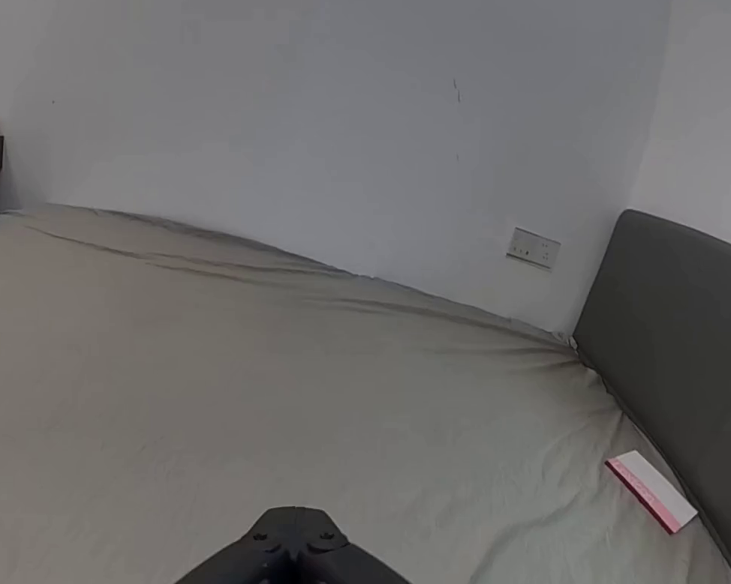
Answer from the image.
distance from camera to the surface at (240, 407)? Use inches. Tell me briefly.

The range from the camera to the surface at (240, 407) is 23.7 in.

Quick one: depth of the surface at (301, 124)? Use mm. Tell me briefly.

The camera sees the surface at (301, 124) at a depth of 1250 mm.

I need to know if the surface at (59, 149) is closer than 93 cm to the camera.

no

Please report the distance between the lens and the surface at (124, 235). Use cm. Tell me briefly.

Seen from the camera, the surface at (124, 235) lies at a depth of 114.0 cm.

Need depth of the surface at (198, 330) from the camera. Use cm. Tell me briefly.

The camera is separated from the surface at (198, 330) by 77.2 cm.

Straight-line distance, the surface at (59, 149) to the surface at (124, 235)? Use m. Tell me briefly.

Straight-line distance, the surface at (59, 149) to the surface at (124, 235): 0.543 m.

